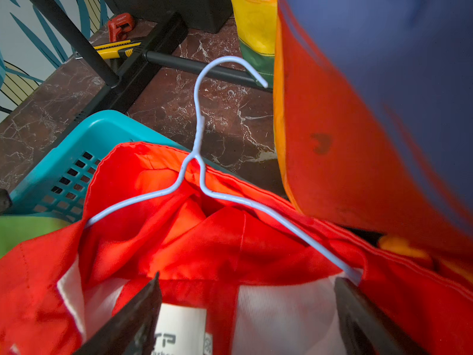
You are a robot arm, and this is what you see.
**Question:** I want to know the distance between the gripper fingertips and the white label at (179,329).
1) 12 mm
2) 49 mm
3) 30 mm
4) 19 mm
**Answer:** 2) 49 mm

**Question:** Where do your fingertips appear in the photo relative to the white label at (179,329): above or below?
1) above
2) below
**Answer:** 1) above

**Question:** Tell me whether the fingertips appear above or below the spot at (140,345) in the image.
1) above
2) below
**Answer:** 1) above

